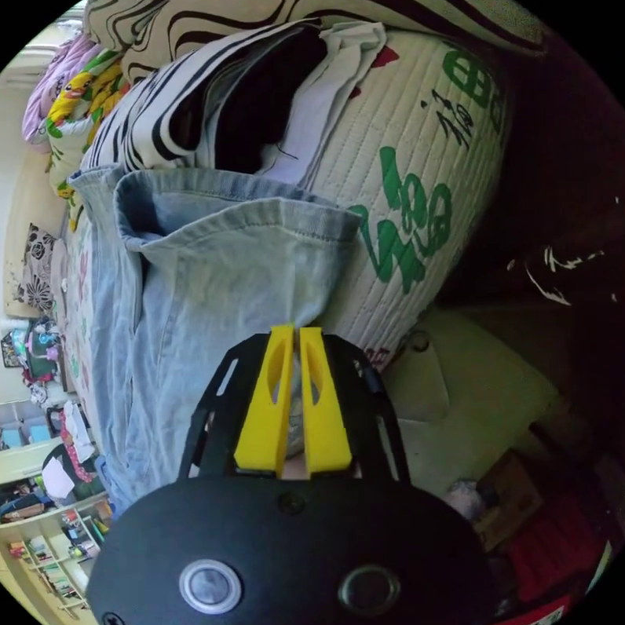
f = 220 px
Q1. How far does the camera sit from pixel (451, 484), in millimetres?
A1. About 462mm from the camera.

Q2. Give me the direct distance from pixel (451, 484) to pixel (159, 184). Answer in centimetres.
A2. Best guess: 87.4cm.

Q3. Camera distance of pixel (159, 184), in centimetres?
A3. I'd say 13.6cm.

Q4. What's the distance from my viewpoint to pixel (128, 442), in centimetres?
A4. About 28.9cm.

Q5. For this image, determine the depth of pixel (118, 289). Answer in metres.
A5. 0.282m or so.

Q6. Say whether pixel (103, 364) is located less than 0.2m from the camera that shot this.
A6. No.

